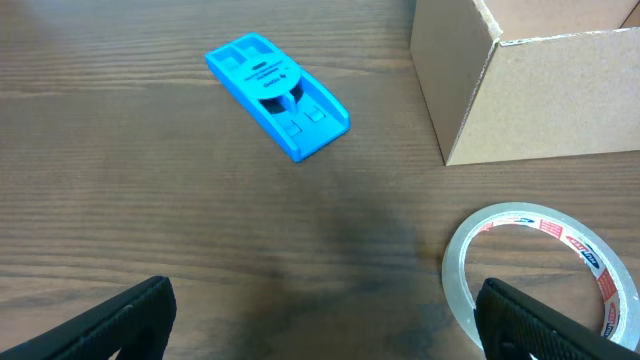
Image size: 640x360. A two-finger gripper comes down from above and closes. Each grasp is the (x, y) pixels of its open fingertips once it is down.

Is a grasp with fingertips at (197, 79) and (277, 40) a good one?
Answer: No

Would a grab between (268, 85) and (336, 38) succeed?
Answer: No

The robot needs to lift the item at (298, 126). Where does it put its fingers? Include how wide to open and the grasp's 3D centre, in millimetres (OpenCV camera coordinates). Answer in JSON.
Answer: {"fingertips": [[231, 121], [313, 72]], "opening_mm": 83, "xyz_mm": [-40, -71, 270]}

